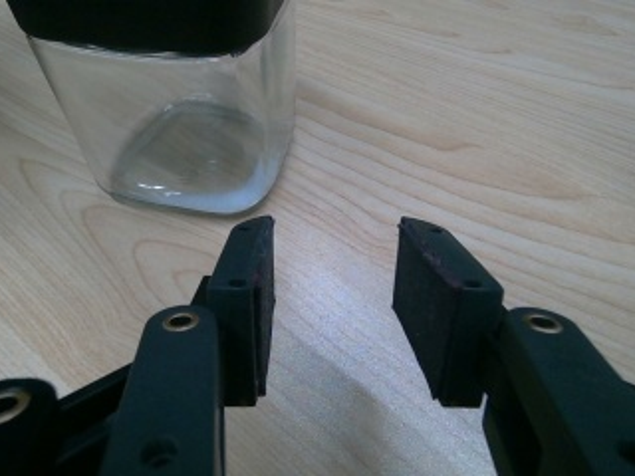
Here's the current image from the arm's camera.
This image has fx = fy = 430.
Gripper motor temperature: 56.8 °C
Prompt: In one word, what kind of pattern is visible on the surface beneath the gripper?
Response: Woodgrain

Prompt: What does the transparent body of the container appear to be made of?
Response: Clear glass or plastic

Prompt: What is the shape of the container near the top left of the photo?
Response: The container is roughly square with rounded corners.

Prompt: Camera-wise, the jar at [179, 127] or the point at [455, 359], which is closer?
Response: the point at [455, 359]

Prompt: Can you tell how far the point at [413, 272] is from the camera? In m, please.
Response: 0.094 m

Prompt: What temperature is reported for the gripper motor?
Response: The reported gripper motor temperature is 56.8 °C.

Prompt: Estimate the distance that separates the jar at [179, 127] and the point at [455, 359]. In m, please.
Response: 0.104 m

Prompt: camera to the point at [296, 185] distance pls
In m, please.
Response: 0.175 m

